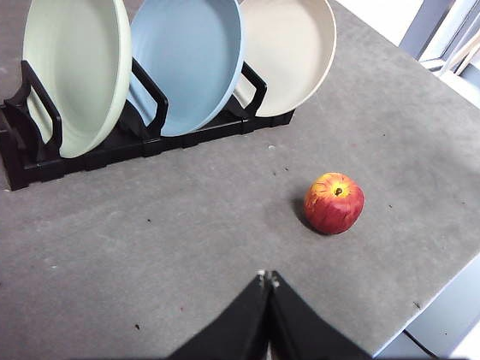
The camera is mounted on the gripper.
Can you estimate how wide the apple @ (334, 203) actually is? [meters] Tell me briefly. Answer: Approximately 0.069 m.
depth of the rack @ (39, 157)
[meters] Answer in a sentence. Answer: It's roughly 0.411 m from the lens.
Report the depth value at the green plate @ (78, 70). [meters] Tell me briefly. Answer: Approximately 0.428 m.
